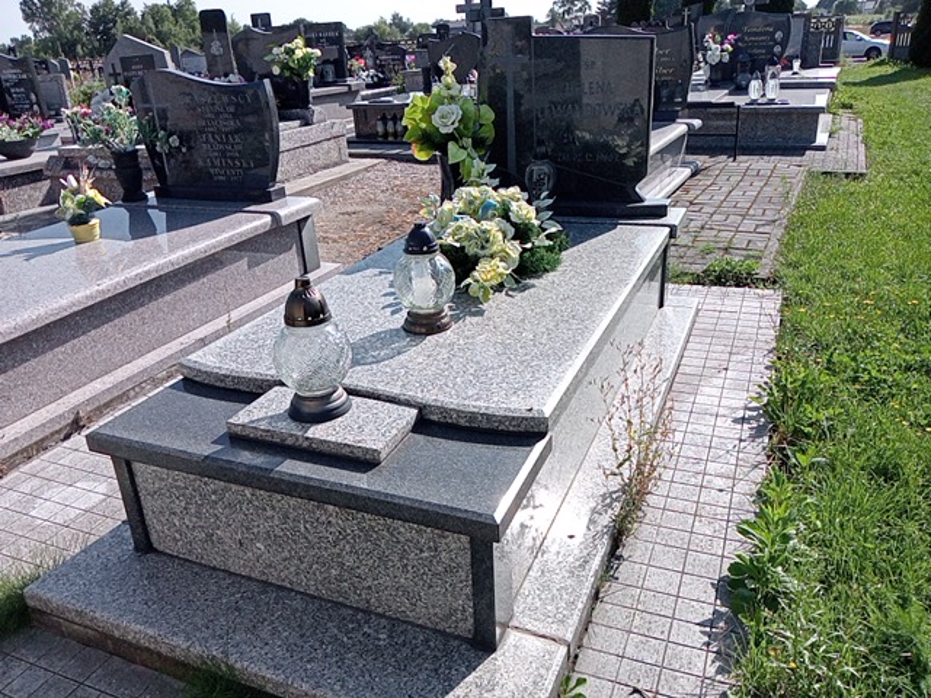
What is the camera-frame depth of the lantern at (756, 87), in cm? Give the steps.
Edge pixels: (755, 71), (755, 102)
Physical size across the view ~ 29.0 cm
Size in the image = 102 - 71 = 31 px
Focal length ~ 750 px
Distance from the camera = focal length * physical size / size in the image = 750 * 29.0 / 31 = 701.6 cm
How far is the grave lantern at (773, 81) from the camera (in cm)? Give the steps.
Edge pixels: (773, 65), (772, 101)
Physical size across the view ~ 33.5 cm
Size in the image = sqrt((773 - 772)**2 + (101 - 65)**2) = 36 px
Distance from the camera = focal length * physical size / size in the image = 750 * 33.5 / 36 = 697.9 cm
